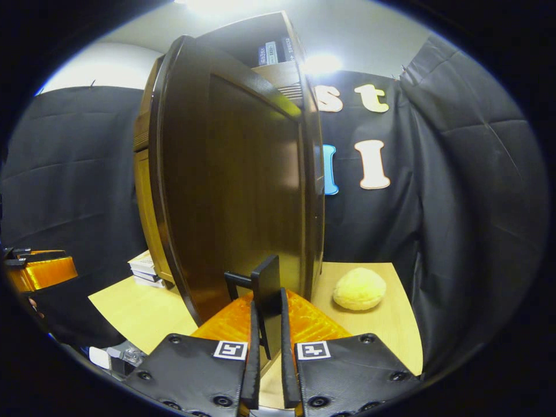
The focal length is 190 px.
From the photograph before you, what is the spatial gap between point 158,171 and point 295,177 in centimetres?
22.0

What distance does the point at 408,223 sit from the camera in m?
0.87

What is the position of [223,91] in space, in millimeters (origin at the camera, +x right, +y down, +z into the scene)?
(-44, -111, 121)

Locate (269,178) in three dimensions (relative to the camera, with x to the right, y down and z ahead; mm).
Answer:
(-10, -39, 209)

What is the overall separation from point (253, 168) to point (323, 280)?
664 mm

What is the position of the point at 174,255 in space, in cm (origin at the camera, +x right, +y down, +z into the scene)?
(-6.9, 3.5, 10.6)

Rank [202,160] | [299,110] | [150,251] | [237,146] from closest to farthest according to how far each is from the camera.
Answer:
[202,160] < [237,146] < [299,110] < [150,251]

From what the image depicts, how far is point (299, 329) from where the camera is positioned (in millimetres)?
80

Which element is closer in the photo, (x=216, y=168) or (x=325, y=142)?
(x=216, y=168)

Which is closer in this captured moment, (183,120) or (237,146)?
(183,120)

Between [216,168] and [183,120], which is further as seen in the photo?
[216,168]

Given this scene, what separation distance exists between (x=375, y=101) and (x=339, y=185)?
2.361ft

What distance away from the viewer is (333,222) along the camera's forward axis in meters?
1.04

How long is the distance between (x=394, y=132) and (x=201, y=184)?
1198 mm

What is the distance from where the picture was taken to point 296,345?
0.212 ft

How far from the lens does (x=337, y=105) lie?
94.7cm

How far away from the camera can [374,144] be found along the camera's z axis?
0.93 metres

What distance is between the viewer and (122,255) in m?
0.90

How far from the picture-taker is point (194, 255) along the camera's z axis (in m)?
0.12

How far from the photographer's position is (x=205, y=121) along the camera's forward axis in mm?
114

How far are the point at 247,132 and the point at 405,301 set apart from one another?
2.321 ft

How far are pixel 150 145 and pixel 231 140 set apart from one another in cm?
7.0

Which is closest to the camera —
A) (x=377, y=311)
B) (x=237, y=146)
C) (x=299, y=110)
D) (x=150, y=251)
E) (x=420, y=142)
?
(x=237, y=146)
